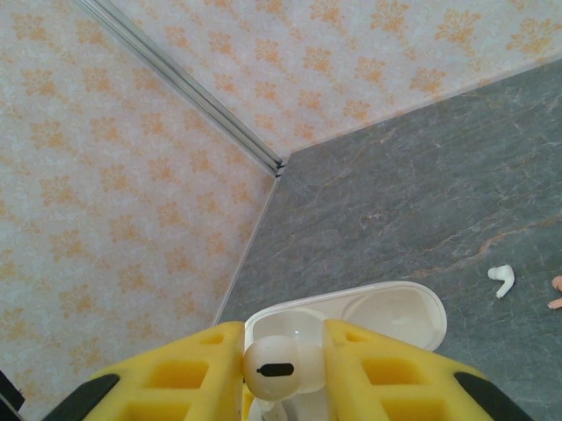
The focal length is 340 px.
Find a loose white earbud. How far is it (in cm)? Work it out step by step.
Position in the image: (507, 274)
Edge pixels: (498, 266), (507, 291)
Apparent size = √((507 - 498)² + (291 - 266)²) = 27 px
Physical size ≈ 2.4 cm
Depth = focal length · physical size / apparent size = 340 · 2.4 / 27 = 30.2 cm
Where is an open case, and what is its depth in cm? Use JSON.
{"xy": [387, 311], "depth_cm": 10.3}
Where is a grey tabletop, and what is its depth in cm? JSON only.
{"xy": [421, 202], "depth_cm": 46.8}
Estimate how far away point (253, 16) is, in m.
0.571
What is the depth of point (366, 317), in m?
0.104
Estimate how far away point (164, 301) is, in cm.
67.3
